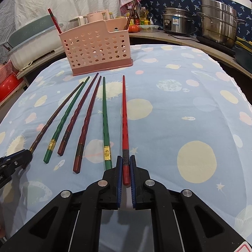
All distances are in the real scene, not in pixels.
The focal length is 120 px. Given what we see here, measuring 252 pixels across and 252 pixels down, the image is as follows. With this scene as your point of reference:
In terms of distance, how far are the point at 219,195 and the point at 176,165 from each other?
6.6 centimetres

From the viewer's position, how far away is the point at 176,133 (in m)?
0.147

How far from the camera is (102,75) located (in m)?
0.292

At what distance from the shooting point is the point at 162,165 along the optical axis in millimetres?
124

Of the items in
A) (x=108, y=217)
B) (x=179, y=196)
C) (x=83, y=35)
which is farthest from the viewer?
(x=83, y=35)

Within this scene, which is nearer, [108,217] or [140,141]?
[108,217]

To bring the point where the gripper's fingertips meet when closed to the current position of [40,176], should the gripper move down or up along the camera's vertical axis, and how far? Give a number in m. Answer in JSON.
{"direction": "down", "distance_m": 0.029}

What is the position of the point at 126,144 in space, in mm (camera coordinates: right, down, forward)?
(1, 22, 144)

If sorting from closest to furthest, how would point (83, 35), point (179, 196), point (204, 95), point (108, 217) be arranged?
point (179, 196)
point (108, 217)
point (204, 95)
point (83, 35)

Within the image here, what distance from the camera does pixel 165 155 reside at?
13.1 centimetres

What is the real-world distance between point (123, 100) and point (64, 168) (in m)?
0.143

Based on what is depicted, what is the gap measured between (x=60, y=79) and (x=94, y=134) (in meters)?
0.287

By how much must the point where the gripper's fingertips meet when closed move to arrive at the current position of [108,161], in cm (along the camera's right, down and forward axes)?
(-2.2, 0.0, 0.7)

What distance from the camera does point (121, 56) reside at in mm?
286

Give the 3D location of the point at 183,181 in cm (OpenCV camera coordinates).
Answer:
(6.1, 5.8, 10.6)

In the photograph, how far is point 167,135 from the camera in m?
0.148

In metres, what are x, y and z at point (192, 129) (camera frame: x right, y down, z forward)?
(0.091, 0.004, 0.147)

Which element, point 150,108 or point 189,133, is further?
point 150,108

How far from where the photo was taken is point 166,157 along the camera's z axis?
0.425ft

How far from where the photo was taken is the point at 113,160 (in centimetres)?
13.8

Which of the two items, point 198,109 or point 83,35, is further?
point 83,35

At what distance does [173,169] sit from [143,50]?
1.368ft

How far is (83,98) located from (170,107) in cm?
16.4

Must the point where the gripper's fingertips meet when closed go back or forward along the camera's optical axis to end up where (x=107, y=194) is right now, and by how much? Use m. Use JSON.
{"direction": "back", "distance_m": 0.060}

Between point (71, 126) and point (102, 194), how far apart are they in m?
0.143

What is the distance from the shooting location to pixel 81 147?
150 mm

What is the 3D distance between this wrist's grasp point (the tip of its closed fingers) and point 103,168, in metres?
0.030
